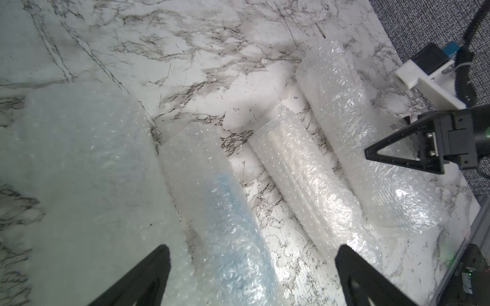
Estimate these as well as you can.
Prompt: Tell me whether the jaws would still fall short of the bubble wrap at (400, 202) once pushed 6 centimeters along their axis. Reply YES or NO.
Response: YES

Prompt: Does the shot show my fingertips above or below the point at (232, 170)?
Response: below

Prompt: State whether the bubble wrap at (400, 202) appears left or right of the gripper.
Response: right

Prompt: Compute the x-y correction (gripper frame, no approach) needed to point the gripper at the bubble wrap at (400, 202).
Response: 21.1 centimeters to the right, 7.5 centimeters down

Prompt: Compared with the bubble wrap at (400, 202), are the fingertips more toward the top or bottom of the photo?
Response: bottom

